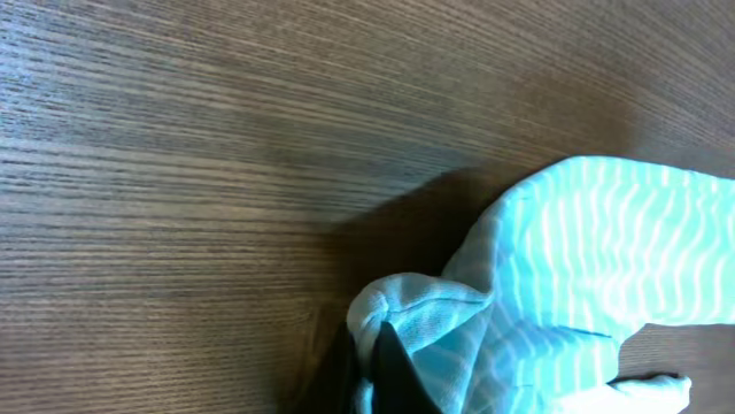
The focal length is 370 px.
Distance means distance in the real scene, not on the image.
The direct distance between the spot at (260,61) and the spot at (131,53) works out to 3.2 cm.
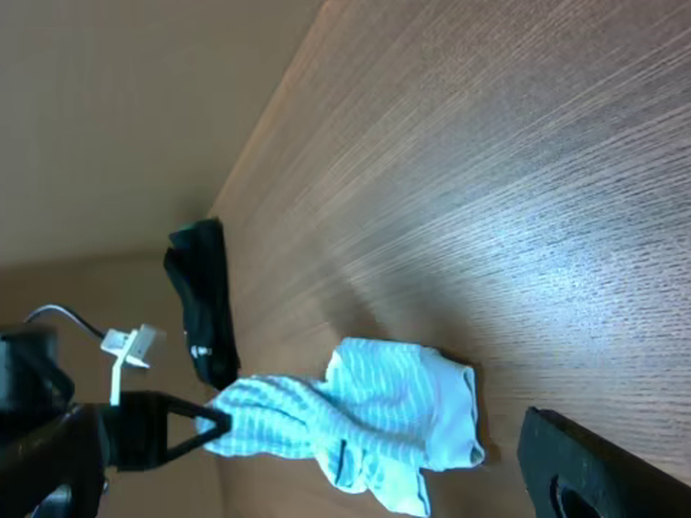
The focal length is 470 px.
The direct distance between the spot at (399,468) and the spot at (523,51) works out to 25.6 cm.
